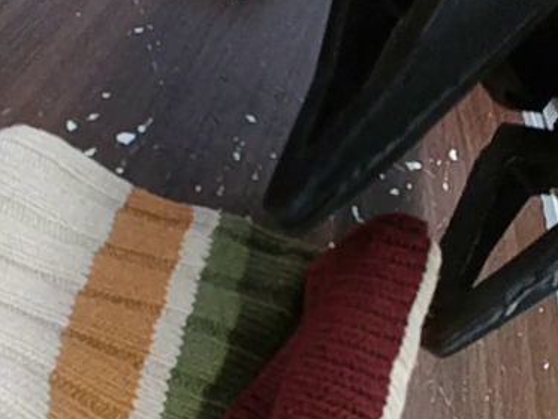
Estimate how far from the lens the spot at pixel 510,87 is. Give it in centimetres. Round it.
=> 13 cm
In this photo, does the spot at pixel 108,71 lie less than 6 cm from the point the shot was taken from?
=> Nope
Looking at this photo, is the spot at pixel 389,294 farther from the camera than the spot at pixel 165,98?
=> Nope
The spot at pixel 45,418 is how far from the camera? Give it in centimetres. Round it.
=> 8 cm
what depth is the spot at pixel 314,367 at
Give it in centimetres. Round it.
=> 9 cm
